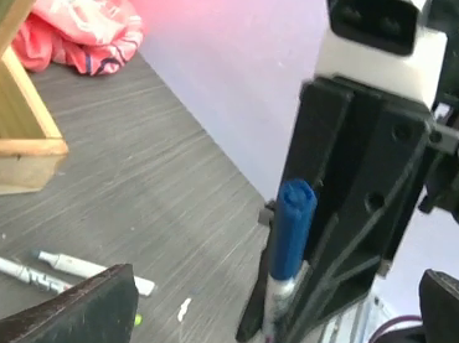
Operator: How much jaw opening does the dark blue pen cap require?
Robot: 1.3cm
